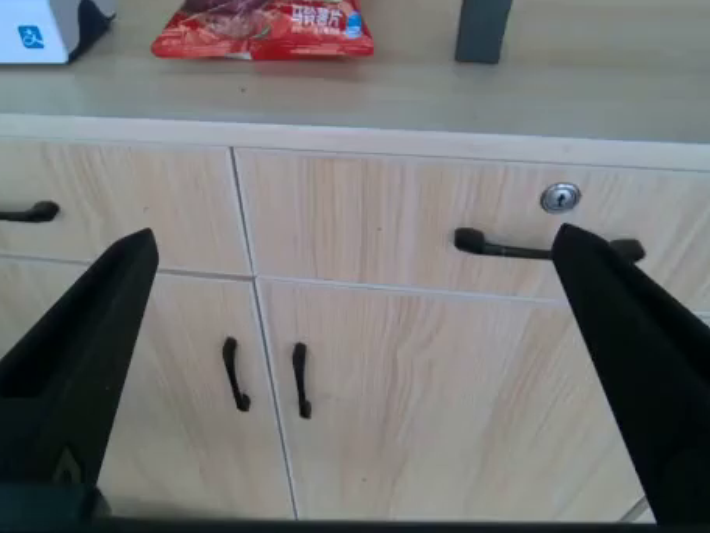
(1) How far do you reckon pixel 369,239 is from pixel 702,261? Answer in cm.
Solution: 24.9 cm
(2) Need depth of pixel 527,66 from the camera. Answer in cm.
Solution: 38.6 cm
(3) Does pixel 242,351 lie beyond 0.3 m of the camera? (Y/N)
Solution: Y
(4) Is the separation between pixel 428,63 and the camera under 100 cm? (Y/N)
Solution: Y
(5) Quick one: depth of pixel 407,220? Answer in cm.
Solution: 39.0 cm
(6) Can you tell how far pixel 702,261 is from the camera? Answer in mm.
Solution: 395 mm
